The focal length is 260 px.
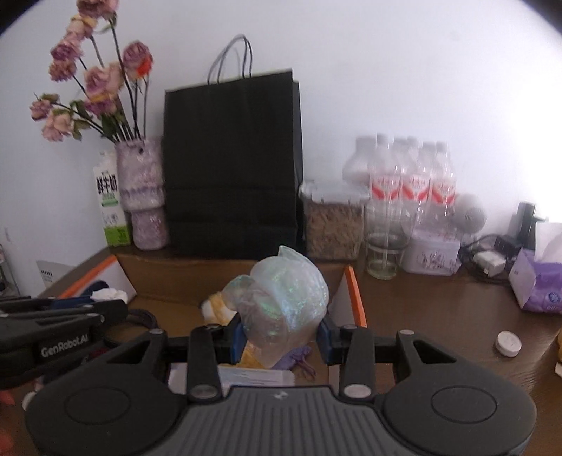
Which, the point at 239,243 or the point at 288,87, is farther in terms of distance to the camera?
the point at 239,243

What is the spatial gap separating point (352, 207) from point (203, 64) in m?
0.44

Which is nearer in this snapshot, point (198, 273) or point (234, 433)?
point (234, 433)

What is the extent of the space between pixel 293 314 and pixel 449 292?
36.2 cm

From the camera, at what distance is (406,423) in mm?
42

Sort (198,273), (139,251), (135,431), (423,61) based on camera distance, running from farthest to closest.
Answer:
(139,251), (423,61), (198,273), (135,431)

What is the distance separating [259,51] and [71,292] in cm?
53.9

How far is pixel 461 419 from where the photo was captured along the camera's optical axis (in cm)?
3.8

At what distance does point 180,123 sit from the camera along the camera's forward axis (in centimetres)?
41.1

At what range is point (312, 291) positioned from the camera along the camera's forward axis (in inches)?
4.67

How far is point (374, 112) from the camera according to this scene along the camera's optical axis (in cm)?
43.7

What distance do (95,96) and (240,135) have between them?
283mm

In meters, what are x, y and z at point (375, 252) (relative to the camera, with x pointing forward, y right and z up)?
(0.412, 0.155, 0.002)

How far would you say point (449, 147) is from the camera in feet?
1.38

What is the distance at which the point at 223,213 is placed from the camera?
1.515ft

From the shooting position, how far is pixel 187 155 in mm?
432

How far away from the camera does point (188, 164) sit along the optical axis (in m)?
0.44

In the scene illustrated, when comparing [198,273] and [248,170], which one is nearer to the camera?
[198,273]

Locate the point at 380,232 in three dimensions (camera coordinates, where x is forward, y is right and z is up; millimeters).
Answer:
(423, 168, 35)

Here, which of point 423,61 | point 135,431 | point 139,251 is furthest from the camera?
point 139,251

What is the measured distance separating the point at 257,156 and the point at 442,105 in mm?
394

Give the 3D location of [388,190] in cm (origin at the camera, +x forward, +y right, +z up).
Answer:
(43.9, 19.4, 11.5)

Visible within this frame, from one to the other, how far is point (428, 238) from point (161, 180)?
51.8 centimetres
